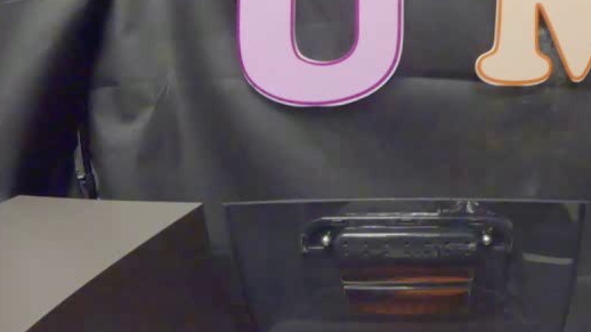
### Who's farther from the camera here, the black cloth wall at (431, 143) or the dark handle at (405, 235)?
The black cloth wall

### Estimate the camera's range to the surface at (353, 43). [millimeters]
Roughly 515mm

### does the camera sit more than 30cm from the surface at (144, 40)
Yes

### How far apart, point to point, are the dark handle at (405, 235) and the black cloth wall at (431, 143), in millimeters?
Roughly 245mm

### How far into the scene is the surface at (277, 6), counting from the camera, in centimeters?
Roughly 54.1cm

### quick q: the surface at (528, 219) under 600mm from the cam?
Yes

